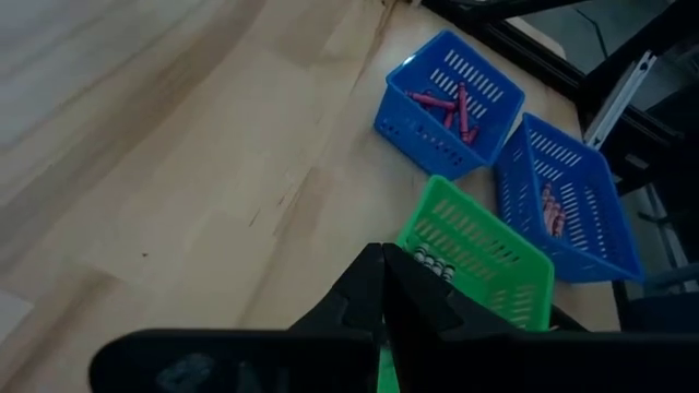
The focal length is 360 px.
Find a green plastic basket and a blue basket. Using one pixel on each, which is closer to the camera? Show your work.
Green plastic basket: at (504, 276), depth ≈ 27.5 cm
Blue basket: at (445, 63), depth ≈ 39.3 cm
Depths: 27.5 < 39.3
Answer: green plastic basket
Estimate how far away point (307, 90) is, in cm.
32.7
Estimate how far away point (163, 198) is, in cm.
22.4
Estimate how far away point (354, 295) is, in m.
0.071
